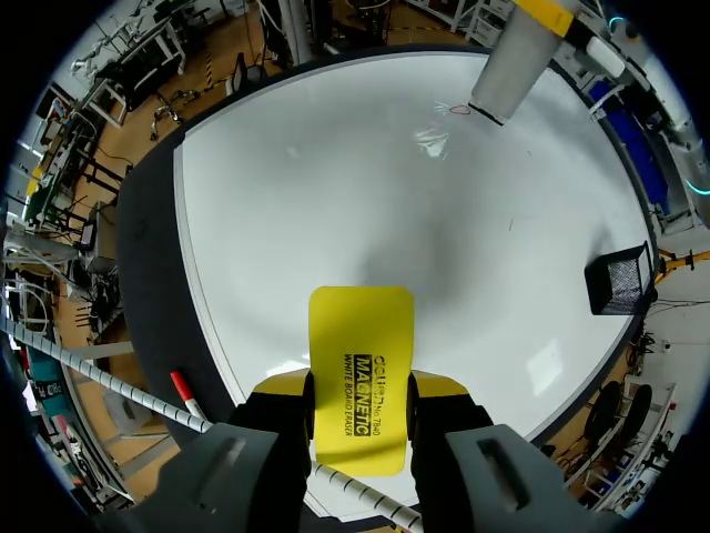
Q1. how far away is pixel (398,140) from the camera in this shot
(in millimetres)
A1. 225 millimetres, roughly.

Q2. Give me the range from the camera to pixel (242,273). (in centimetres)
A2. 20.9 centimetres, roughly.

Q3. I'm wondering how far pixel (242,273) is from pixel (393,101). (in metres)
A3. Looks like 0.265 metres.

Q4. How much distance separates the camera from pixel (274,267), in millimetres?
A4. 209 millimetres or so.

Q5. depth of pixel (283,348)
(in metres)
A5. That's 0.201 metres.

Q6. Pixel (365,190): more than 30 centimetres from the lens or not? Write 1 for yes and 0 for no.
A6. 0

